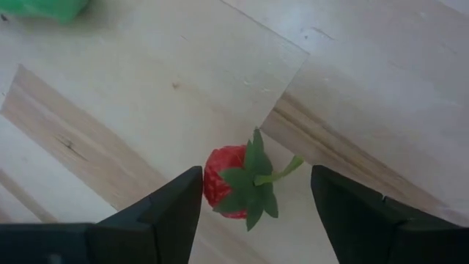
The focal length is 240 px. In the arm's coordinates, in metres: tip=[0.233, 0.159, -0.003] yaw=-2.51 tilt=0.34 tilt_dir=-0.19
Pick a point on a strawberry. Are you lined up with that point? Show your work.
Strawberry: pixel (233, 184)
Spot straight below the gripper: (258, 174)
Error right in the image: about -0.009 m
Error up in the image: about -0.002 m
Image right, in the arm's axes = (cos(yaw), sin(yaw)) = (cos(-2.51), sin(-2.51)) = (-0.807, -0.590)
Image up, in the arm's axes = (-sin(yaw), cos(yaw)) = (0.590, -0.807)
Move = error right * image right + error up * image up = -0.009 * (-0.807, -0.590) + (-0.002) * (0.590, -0.807) = (0.006, 0.007) m
Goal = tip + move = (0.233, 0.159) + (0.006, 0.007) = (0.239, 0.166) m
Distance to move = sqrt(0.006^2 + 0.007^2) = 0.009 m
Lined up (within 0.02 m)? 0.009 < 0.02, so yes
